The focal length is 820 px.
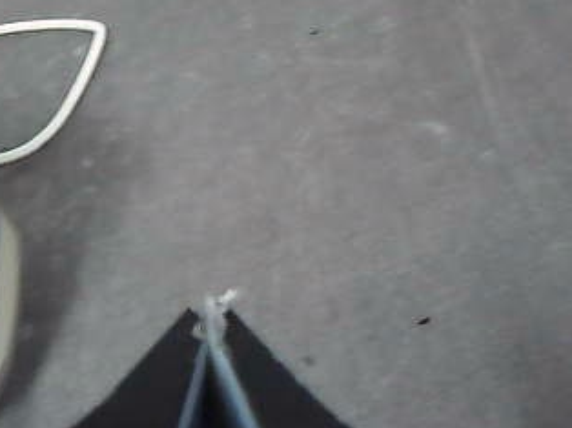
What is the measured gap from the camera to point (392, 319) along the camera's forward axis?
36.7 cm

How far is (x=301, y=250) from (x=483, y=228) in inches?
3.41

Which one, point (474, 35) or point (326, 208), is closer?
point (326, 208)

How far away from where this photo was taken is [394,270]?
386 mm

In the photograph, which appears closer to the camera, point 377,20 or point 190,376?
point 190,376

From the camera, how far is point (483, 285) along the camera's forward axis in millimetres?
367

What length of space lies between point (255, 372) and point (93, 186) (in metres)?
0.403

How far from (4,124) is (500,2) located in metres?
0.342

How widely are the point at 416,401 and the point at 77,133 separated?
30.3 cm

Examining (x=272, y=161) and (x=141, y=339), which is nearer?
(x=141, y=339)

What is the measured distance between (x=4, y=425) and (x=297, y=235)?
0.549ft

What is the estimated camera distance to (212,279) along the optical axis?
41.2 cm

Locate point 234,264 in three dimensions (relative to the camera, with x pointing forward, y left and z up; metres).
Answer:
(0.415, 0.026, -0.026)

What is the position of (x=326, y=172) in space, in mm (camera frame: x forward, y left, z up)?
(443, -22, 23)

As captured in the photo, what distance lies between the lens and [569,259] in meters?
0.364

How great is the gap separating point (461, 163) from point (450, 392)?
5.10 inches

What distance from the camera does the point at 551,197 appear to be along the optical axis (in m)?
0.389

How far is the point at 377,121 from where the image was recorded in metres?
0.459

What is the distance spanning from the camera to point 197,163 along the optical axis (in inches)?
18.85

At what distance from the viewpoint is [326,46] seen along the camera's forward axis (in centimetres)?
52.2

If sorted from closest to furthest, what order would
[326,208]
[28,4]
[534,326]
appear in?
[534,326] < [326,208] < [28,4]

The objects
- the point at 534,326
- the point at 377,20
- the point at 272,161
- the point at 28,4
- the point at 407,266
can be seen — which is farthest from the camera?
the point at 28,4

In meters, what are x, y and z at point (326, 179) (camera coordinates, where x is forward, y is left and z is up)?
(0.440, -0.022, 0.019)
